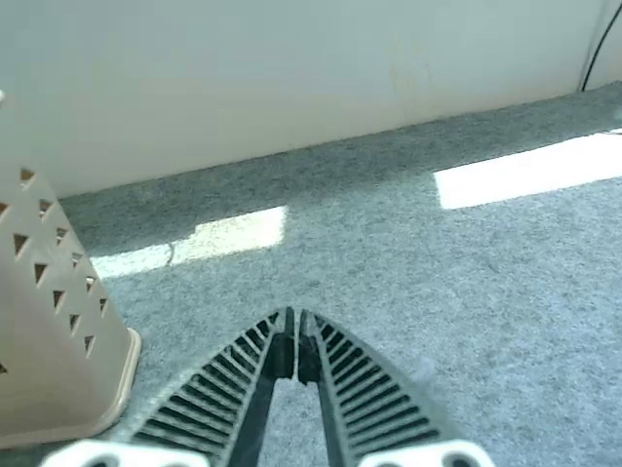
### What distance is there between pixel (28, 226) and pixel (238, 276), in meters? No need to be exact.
0.15 m.

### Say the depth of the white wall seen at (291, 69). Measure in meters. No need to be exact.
0.42 m.

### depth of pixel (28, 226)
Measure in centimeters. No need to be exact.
19 cm.

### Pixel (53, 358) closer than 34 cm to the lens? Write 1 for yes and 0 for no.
1

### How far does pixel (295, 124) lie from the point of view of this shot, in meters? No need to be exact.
0.46 m.

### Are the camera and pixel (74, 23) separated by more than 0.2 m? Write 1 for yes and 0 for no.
1

